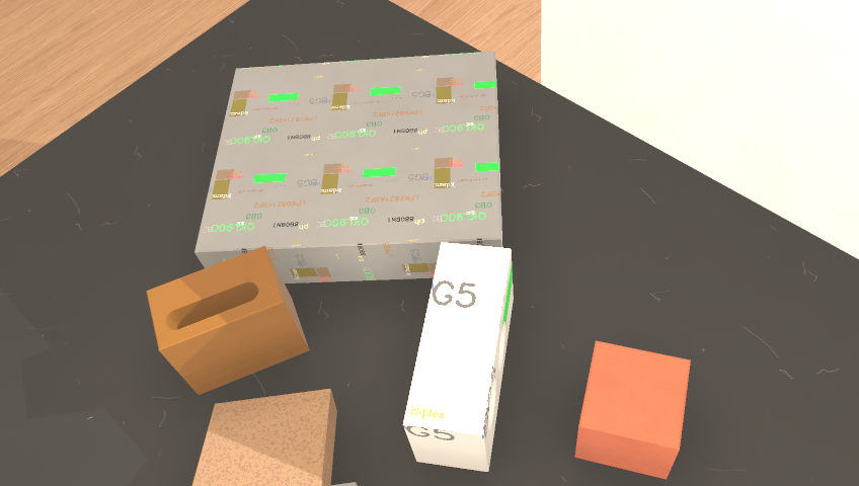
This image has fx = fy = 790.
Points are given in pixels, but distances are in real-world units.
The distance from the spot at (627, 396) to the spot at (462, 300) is 9.0 cm.
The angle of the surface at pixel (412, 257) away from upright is 0 deg.
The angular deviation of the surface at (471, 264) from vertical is 90 deg.
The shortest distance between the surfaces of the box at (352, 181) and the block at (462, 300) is 0.9 cm.
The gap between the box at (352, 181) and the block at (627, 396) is 7.8 cm.
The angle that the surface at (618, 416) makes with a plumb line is 90 deg.
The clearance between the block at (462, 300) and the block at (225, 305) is 7.2 cm.
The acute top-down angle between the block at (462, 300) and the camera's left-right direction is 80 deg.
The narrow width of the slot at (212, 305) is 1.2 cm.
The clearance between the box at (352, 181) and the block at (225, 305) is 0.9 cm.
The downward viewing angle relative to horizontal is 56 deg.
